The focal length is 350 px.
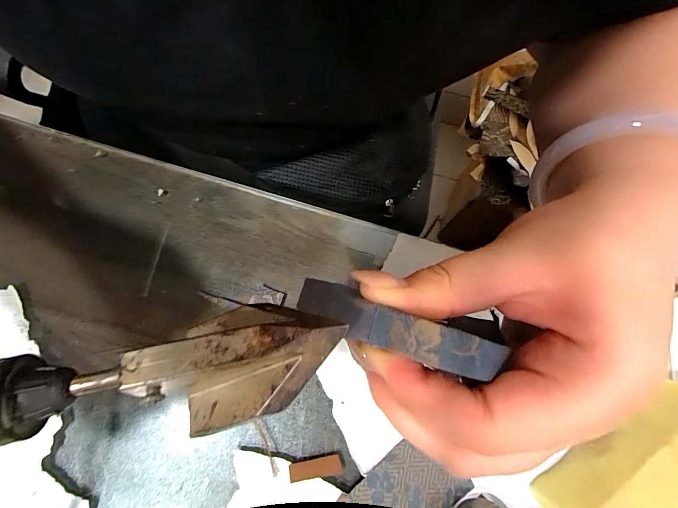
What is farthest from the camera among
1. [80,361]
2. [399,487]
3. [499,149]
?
[499,149]

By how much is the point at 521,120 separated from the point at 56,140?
0.732 metres

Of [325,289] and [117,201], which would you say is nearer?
[325,289]

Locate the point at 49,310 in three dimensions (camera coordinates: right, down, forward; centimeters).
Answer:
(-19.8, 3.9, 23.7)

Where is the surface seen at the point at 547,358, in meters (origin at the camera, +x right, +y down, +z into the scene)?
(0.065, 0.033, 0.108)

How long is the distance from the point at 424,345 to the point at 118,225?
0.252 meters

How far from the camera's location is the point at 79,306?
23.9 centimetres

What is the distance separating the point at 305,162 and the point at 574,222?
233mm

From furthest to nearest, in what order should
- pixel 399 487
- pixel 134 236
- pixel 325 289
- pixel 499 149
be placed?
pixel 499 149 → pixel 134 236 → pixel 399 487 → pixel 325 289

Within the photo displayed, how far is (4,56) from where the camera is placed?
43.7 centimetres

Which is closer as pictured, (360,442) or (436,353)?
(436,353)

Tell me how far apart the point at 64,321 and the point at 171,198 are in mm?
110

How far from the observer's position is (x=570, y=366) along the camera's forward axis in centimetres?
10.3

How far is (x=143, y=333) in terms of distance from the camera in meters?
0.234

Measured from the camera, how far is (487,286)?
11.9 cm

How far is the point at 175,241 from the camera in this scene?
0.838 feet

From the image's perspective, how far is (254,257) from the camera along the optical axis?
25.3cm

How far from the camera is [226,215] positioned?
10.16 inches

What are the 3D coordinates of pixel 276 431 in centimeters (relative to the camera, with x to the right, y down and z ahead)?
(-4.0, 11.3, 22.1)

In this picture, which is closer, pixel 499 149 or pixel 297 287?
pixel 297 287

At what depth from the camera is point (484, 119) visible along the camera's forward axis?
0.682 metres

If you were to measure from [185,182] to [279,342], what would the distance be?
0.697ft

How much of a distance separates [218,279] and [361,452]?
0.482 feet
